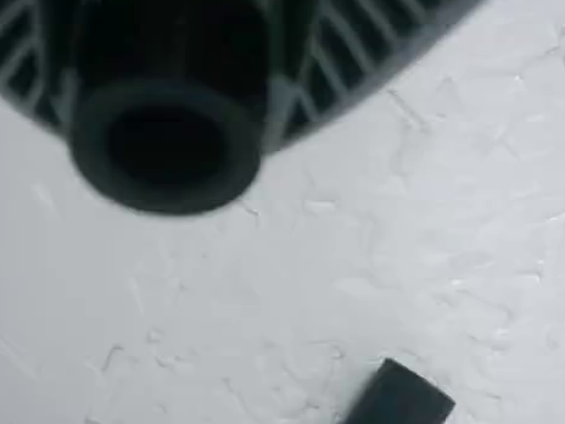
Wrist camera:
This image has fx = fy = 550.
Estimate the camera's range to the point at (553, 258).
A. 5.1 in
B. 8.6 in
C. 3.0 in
B

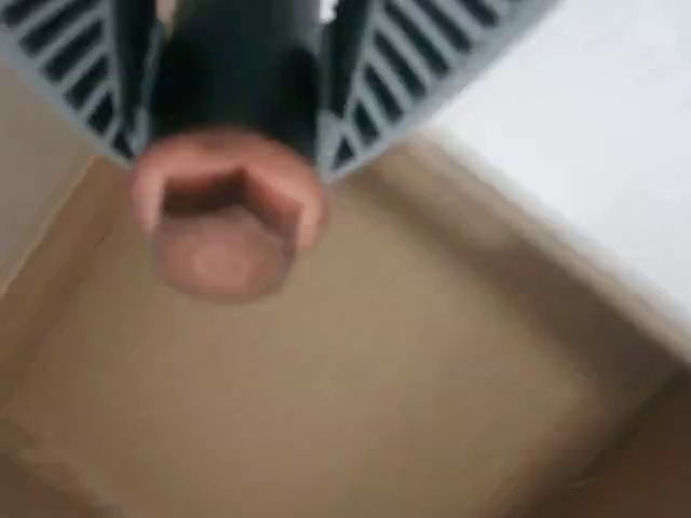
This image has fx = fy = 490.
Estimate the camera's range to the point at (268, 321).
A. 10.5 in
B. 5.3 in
A

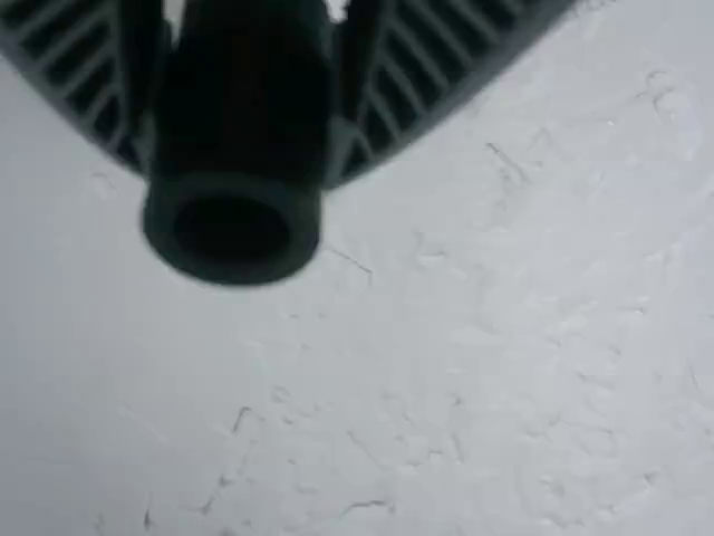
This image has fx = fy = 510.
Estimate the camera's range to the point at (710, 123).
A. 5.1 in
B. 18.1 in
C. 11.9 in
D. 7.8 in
D

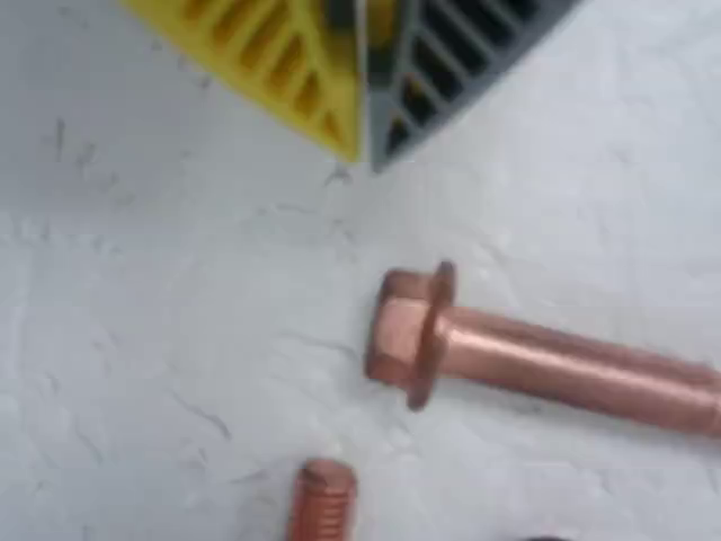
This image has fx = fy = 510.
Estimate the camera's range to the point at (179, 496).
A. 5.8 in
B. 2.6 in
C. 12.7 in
A

